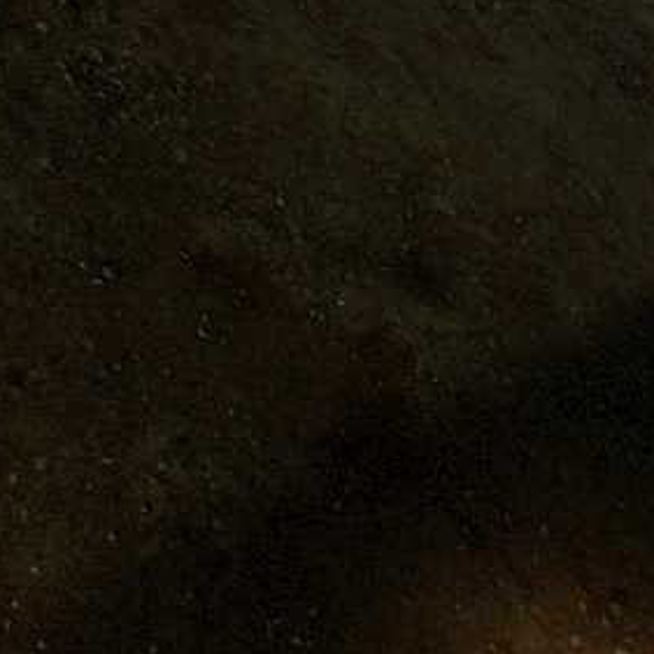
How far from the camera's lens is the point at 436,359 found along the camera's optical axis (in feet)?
18.9

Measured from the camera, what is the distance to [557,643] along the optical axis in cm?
492

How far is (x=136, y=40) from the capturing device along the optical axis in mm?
5951

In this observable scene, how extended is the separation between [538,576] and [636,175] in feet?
20.4

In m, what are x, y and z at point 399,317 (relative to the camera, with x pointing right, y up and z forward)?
(0.50, 0.07, 5.76)

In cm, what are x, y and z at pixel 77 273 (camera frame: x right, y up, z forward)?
(-152, 33, 434)

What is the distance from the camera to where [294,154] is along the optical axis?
625 centimetres

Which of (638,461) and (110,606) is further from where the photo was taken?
(638,461)

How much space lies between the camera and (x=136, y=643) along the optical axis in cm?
342

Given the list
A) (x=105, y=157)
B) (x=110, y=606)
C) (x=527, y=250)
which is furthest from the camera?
(x=527, y=250)

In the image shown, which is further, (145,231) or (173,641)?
(145,231)

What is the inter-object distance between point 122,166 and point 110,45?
1.33 m

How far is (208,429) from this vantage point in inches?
168

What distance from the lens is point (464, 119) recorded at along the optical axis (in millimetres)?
8172

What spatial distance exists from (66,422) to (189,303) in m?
1.25

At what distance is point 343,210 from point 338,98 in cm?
153

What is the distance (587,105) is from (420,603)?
795 centimetres

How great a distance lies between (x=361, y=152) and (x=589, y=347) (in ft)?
8.63

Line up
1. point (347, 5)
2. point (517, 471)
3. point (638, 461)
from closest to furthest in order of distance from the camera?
point (517, 471) < point (638, 461) < point (347, 5)

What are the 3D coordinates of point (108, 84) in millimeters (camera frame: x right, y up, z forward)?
(-1654, 1823, 5388)

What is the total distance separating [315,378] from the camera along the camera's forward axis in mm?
5005

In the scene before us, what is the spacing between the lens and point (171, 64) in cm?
601
